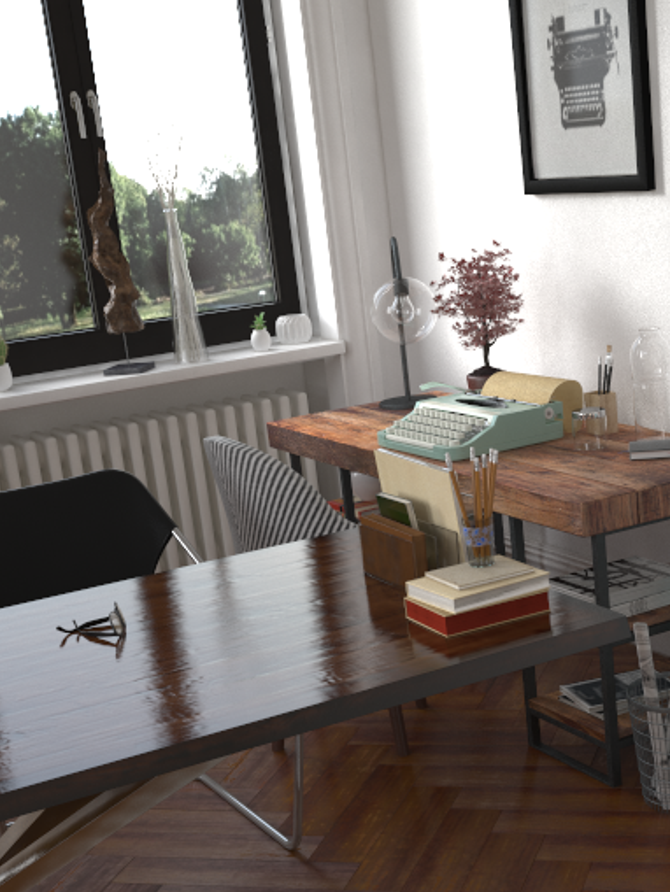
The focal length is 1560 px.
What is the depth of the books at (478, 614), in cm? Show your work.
Endpoints: (406, 617), (548, 608)
Actual size ≈ 25.8 cm
Size in pixels = √((548 - 406)² + (617 - 608)²) = 142 px
Depth = focal length · actual size / size in pixels = 1560 · 25.8 / 142 = 283.4 cm
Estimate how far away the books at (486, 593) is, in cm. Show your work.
Endpoints: (414, 601), (538, 568)
Actual size ≈ 23.4 cm
Size in pixels = √((538 - 414)² + (601 - 568)²) = 128 px
Depth = focal length · actual size / size in pixels = 1560 · 23.4 / 128 = 285.2 cm
